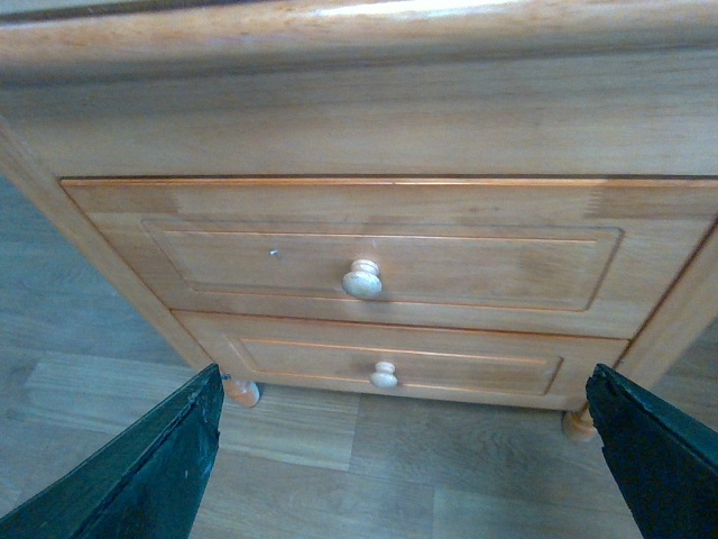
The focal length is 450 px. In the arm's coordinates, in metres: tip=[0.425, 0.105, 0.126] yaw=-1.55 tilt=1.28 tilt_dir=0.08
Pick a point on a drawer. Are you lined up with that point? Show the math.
Drawer: pixel (564, 257)
Spot straight below the gripper: below the picture
Gap right in the picture ≈ 0.092 m
Gap up in the picture ≈ 0.128 m
Picture right, in the arm's axes = (cos(yaw), sin(yaw)) = (cos(-1.55), sin(-1.55)) = (0.021, -1.000)
Picture up, in the arm's axes = (-sin(yaw), cos(yaw)) = (1.000, 0.021)
Move = gap right · picture right + gap up · picture up = 0.092 · (0.021, -1.000) + 0.128 · (1.000, 0.021) = (0.130, -0.089) m
Target = tip + move = (0.425, 0.105) + (0.130, -0.089) = (0.555, 0.016) m
Distance to move = √(0.130² + (-0.089)²) = 0.158 m
Lined up (within 0.02 m)? 0.158 ≥ 0.02, so no
